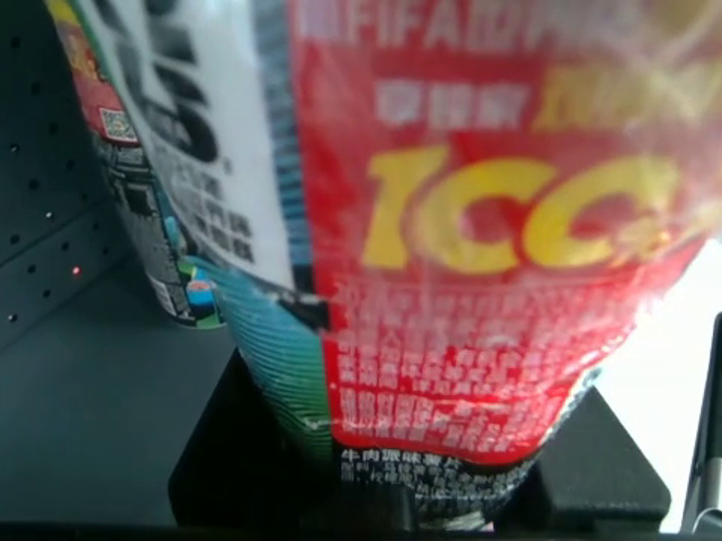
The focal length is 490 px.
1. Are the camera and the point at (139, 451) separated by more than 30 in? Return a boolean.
False
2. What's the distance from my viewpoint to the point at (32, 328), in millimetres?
~318 mm
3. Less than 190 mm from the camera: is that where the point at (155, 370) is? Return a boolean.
False
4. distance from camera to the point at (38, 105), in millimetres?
~266 mm
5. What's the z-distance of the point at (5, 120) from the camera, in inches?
~10.0 in
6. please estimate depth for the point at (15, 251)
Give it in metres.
~0.288 m
